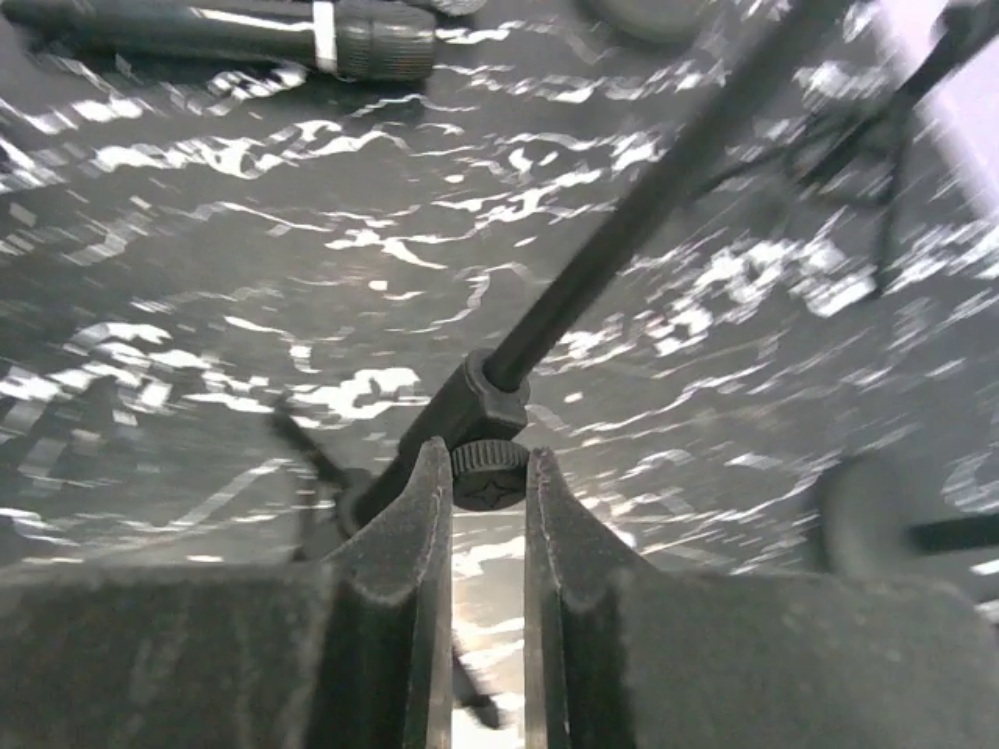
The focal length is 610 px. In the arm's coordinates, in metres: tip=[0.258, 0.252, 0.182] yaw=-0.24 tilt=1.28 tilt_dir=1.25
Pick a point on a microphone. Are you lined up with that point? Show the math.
Microphone: at (355, 39)
Where the gripper would land, going straight down: (494, 461)
Error right in the image ~ -0.054 m
Error up in the image ~ 0.285 m
Image right, in the arm's axes = (cos(yaw), sin(yaw)) = (cos(-0.24), sin(-0.24)) = (0.971, -0.238)
Image up, in the arm's axes = (-sin(yaw), cos(yaw)) = (0.238, 0.971)
Move = error right * image right + error up * image up = -0.054 * (0.971, -0.238) + 0.285 * (0.238, 0.971) = (0.015, 0.290) m
New position = tip + move = (0.258, 0.252) + (0.015, 0.290) = (0.273, 0.542) m
Distance to move = sqrt(0.015**2 + 0.290**2) = 0.290 m
Lined up (within 0.02 m)? 0.290 >= 0.02, so no
